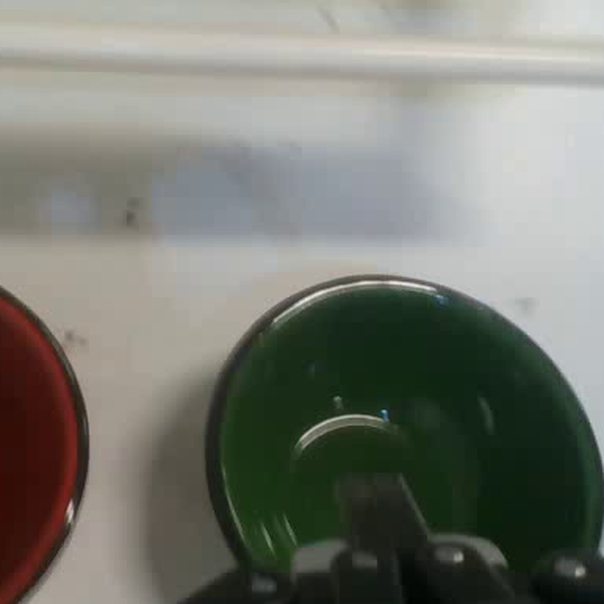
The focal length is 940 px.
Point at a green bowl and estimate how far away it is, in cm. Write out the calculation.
Position in the image: (370, 373)
Edge pixels: (208, 425), (588, 423)
Span in the image = sqrt((588 - 208)**2 + (425 - 423)**2) = 380 px
Physical span ~ 14.6 cm
Distance = focal length * physical span / span in the image = 940 * 14.6 / 380 = 36.1 cm
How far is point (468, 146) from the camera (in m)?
0.47
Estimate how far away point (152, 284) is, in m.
0.41
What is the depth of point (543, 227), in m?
0.46
